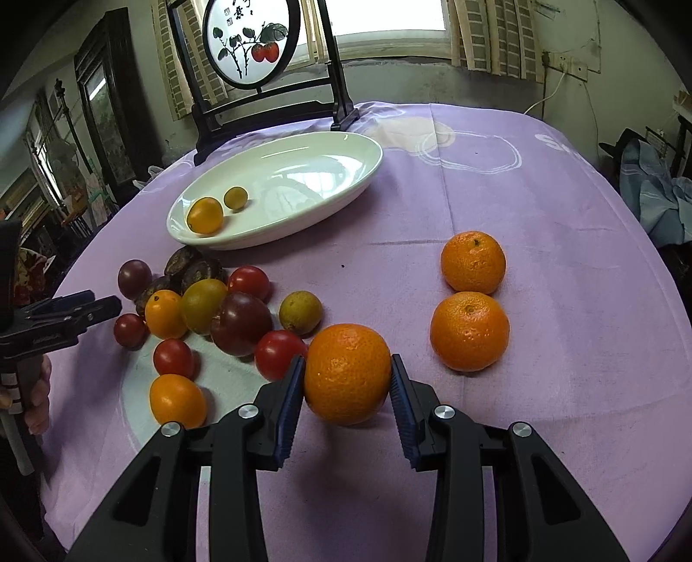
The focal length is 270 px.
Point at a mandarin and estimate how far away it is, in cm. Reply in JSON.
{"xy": [347, 374], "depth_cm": 9.5}
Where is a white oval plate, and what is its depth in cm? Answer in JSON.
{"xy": [277, 186], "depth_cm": 29.1}
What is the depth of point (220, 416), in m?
0.13
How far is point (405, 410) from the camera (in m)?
0.08
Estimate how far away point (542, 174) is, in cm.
23.5
